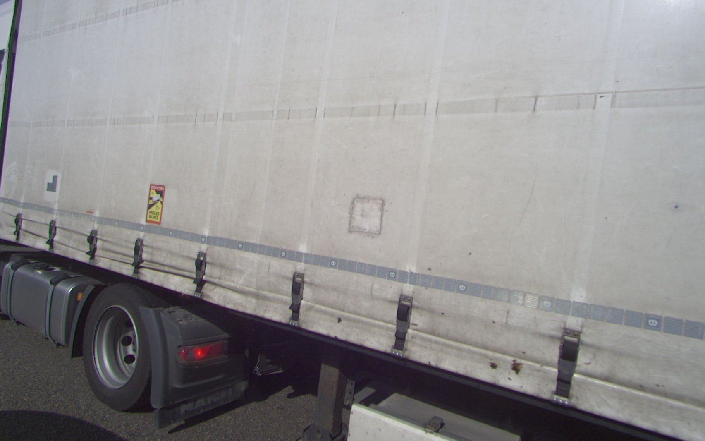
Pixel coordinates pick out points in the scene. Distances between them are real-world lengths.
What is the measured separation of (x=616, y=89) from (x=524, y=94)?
0.94 ft

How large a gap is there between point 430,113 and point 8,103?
5.07m

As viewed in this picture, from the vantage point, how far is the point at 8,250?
171 inches

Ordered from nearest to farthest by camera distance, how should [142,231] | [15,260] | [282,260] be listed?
[282,260] → [142,231] → [15,260]

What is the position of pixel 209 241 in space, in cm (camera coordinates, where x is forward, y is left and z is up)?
(281, 99, -14)

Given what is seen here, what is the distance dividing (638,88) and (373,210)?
3.61 ft

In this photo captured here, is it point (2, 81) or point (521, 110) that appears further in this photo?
point (2, 81)

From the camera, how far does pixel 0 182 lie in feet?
15.5

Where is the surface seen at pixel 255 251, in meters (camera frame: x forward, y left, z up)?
(2.21, 0.53, -0.16)

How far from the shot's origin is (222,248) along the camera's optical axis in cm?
243

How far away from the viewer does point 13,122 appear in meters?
4.04

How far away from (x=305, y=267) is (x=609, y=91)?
154 centimetres

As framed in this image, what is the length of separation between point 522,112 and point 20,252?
16.6 feet

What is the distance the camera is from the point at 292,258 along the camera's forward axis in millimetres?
2094

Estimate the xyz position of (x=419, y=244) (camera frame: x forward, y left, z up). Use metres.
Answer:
(1.80, -0.29, -0.10)

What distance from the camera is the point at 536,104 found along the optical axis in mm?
1639

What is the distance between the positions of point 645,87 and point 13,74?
6.00 metres

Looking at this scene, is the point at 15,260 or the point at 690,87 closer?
the point at 690,87

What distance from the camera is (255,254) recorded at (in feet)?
7.48

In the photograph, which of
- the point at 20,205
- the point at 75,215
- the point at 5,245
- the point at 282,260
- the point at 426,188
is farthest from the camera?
the point at 5,245

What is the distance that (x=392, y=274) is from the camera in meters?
2.04

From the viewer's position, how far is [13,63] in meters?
4.55

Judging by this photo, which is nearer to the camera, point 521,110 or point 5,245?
point 521,110
